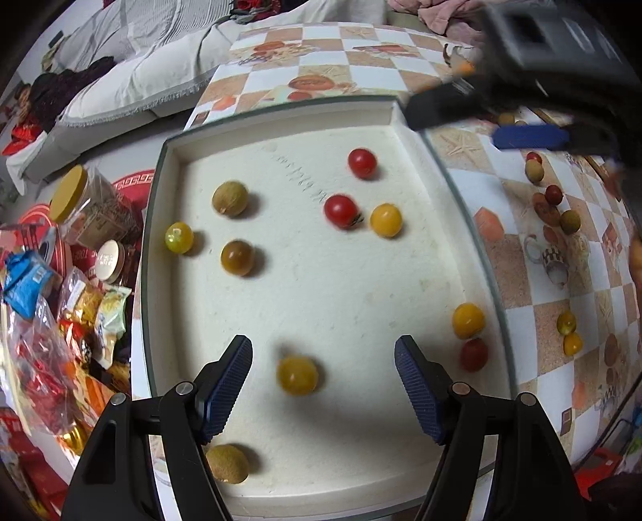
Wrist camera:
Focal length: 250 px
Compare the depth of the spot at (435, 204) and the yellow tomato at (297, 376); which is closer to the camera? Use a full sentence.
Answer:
Looking at the spot at (435, 204) and the yellow tomato at (297, 376), the camera sits closer to the yellow tomato at (297, 376).
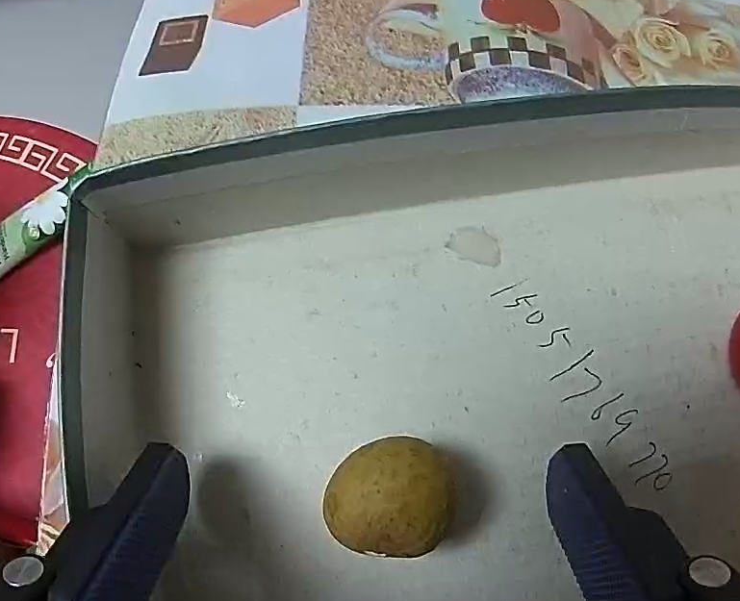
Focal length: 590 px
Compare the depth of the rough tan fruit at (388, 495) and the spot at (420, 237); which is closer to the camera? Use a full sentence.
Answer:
Looking at the rough tan fruit at (388, 495) and the spot at (420, 237), the camera sits closer to the rough tan fruit at (388, 495).
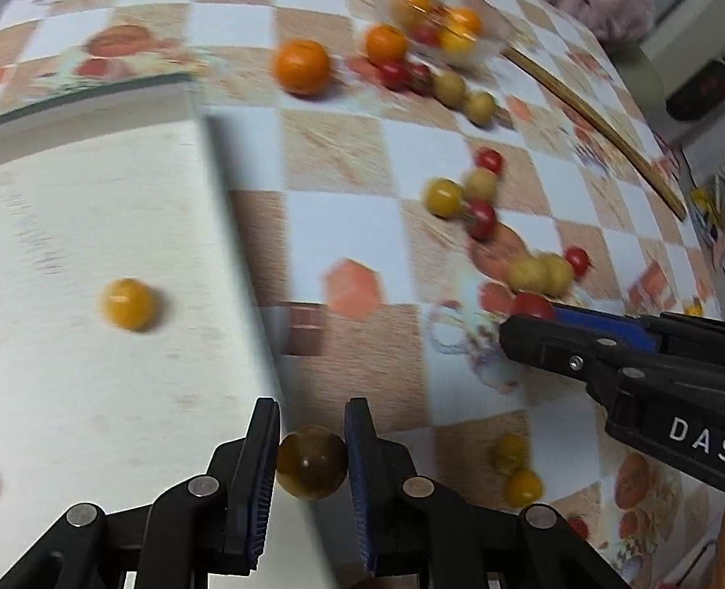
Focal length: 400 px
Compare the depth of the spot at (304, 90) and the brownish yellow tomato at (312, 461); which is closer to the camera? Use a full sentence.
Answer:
Looking at the spot at (304, 90) and the brownish yellow tomato at (312, 461), the camera sits closer to the brownish yellow tomato at (312, 461).
